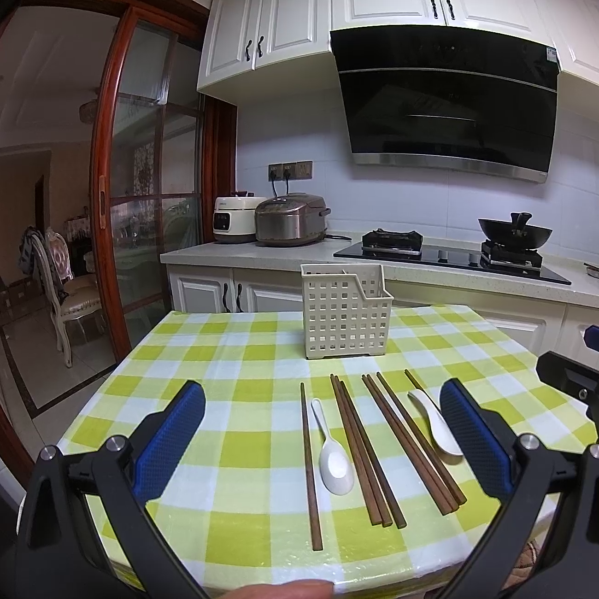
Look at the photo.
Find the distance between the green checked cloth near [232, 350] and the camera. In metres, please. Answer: Its depth is about 0.504 m.
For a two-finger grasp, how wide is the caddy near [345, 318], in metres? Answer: Probably around 0.146 m.
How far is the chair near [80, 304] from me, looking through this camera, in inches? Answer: I'd say 61.3 in.
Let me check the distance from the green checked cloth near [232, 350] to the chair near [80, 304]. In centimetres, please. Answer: I'd say 195.3 cm.
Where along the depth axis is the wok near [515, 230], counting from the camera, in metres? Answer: 0.763 m from the camera.
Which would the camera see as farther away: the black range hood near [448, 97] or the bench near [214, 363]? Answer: It would be the black range hood.
